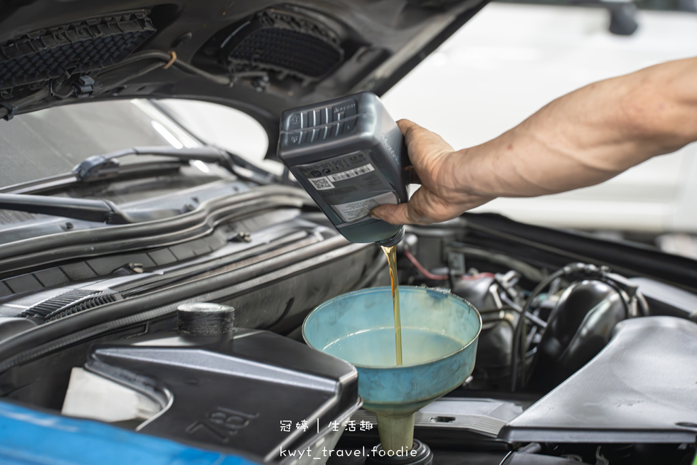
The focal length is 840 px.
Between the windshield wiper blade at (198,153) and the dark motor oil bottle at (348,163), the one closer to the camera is the dark motor oil bottle.
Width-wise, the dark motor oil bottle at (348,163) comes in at 13.0 cm.
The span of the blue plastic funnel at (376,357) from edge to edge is 19.8 cm.
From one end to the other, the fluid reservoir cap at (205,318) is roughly 6.2 cm.
